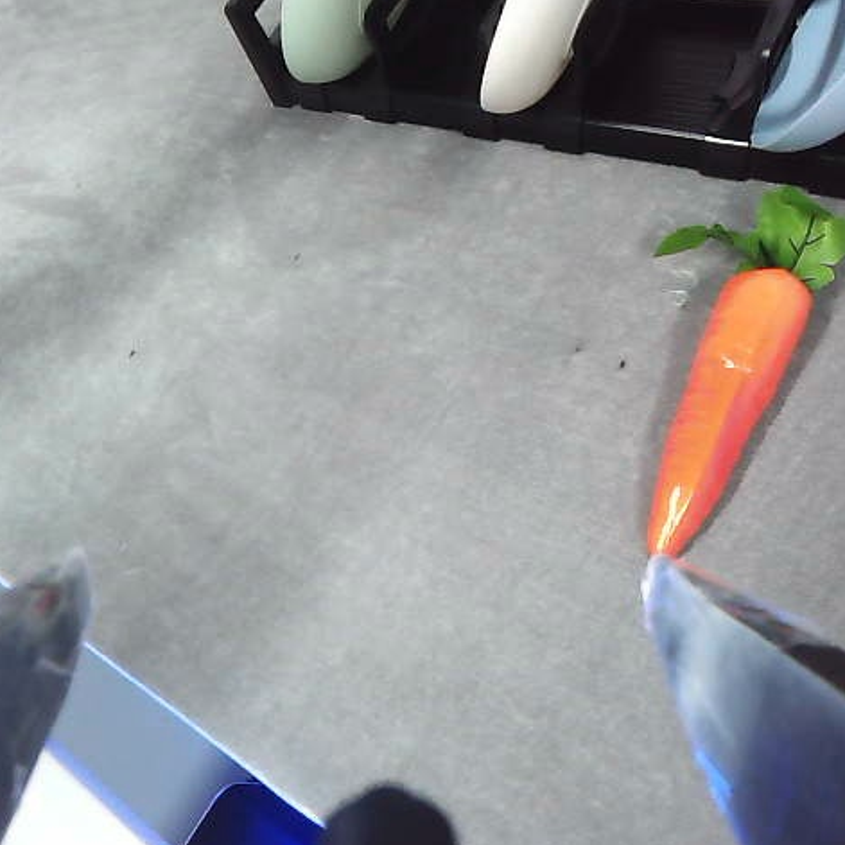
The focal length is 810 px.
sideways alignment to the carrot at 729,397 ... right: 152 mm
the carrot at 729,397 approach-axis distance ahead of gripper ... 211 mm
